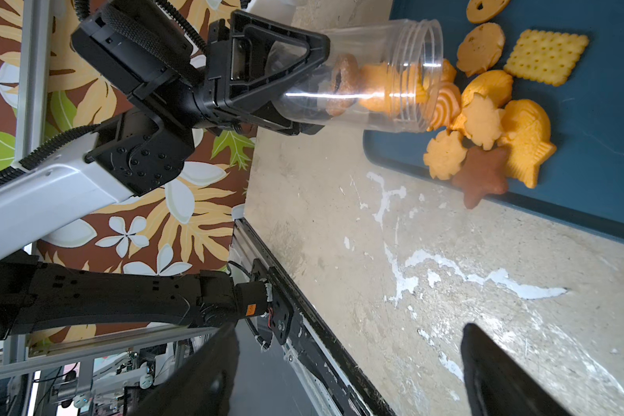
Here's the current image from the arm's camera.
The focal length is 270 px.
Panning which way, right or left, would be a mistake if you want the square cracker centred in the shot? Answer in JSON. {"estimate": "left"}
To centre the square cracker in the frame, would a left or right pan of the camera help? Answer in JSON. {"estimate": "right"}
